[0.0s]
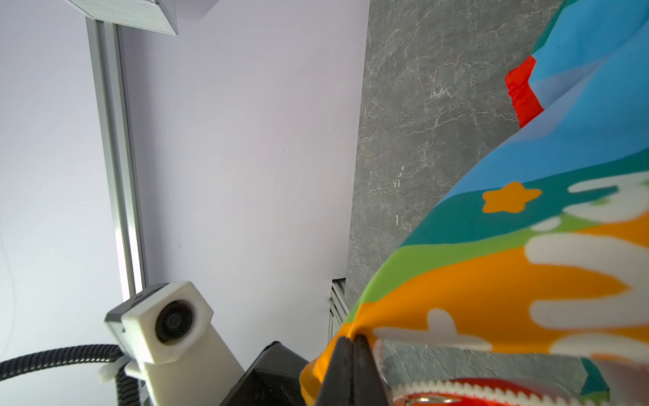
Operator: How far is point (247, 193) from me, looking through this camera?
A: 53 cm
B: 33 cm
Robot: A
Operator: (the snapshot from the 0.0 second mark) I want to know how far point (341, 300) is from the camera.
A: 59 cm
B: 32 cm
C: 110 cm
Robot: A
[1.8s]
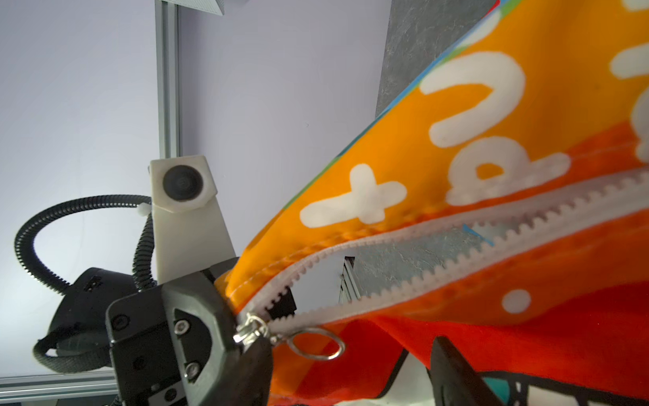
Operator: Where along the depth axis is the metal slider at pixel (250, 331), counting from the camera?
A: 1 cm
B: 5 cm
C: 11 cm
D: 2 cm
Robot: C
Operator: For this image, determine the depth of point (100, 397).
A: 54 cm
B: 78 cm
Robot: B
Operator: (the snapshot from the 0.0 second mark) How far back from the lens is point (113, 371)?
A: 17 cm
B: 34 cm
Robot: A
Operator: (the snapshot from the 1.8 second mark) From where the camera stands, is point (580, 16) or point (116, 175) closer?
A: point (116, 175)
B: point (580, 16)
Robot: B
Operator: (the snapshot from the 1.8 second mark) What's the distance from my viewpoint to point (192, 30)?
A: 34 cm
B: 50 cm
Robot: B
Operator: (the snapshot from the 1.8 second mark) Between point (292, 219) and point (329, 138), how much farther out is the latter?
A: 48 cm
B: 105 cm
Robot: A
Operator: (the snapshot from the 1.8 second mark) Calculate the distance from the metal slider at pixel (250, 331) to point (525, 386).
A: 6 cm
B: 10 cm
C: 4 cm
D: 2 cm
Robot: B
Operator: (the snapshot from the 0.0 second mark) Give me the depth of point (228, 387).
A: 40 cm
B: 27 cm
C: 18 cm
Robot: C
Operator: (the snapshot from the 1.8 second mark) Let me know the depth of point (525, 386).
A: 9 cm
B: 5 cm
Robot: A
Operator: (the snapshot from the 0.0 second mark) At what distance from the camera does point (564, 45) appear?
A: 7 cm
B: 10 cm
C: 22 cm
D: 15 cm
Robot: D
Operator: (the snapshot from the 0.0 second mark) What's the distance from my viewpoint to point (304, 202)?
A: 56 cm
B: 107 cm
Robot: A
